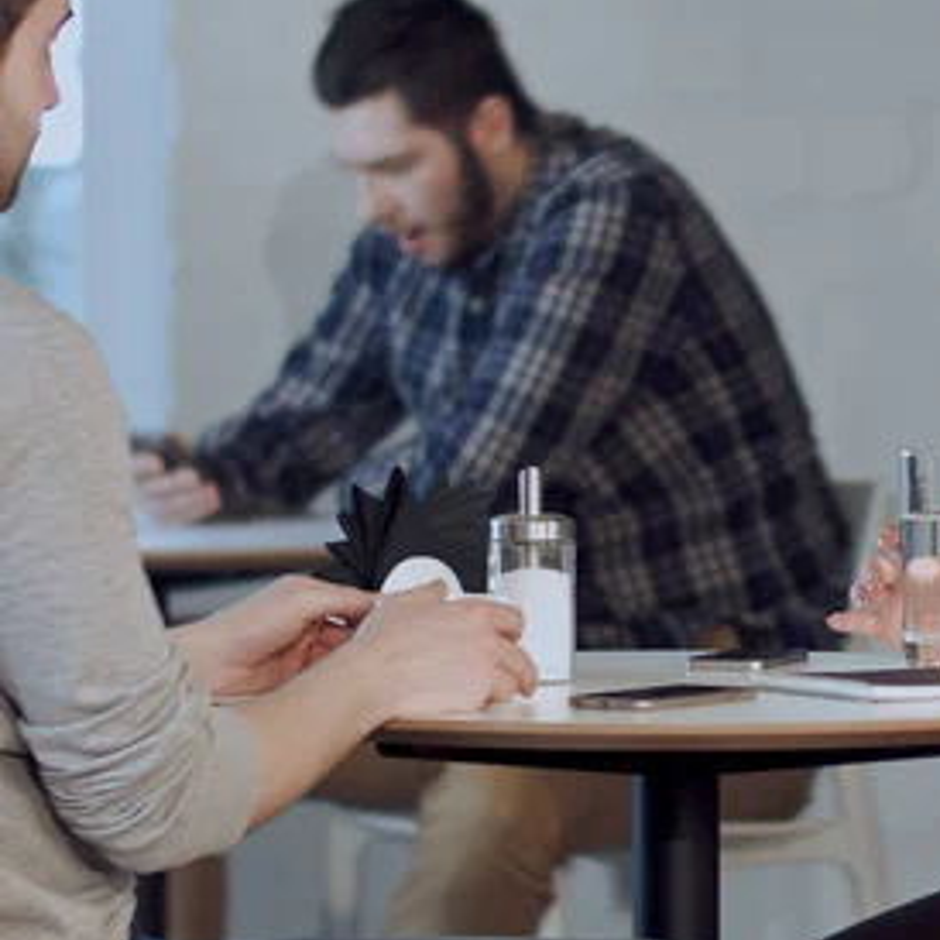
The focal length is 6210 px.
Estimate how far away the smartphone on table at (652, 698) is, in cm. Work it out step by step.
Opposite edges: (570, 703), (754, 688)
Real span: about 13.2 cm
Span in pixels = sqrt((754 - 570)^2 + (703 - 688)^2) = 185 px
Distance from the camera = focal length * real span / span in pixels = 6210 * 13.2 / 185 = 443.1 cm
